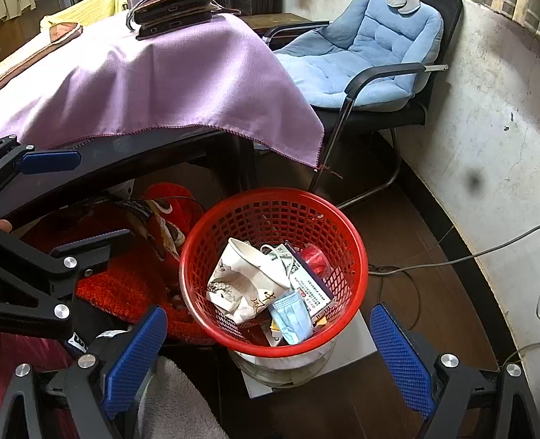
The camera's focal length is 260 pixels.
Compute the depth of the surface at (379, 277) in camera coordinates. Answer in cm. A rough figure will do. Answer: 86 cm
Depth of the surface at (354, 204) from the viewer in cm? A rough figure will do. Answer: 105 cm
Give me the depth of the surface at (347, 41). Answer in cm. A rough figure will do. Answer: 84 cm
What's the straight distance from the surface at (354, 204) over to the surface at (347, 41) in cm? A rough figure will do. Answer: 69 cm
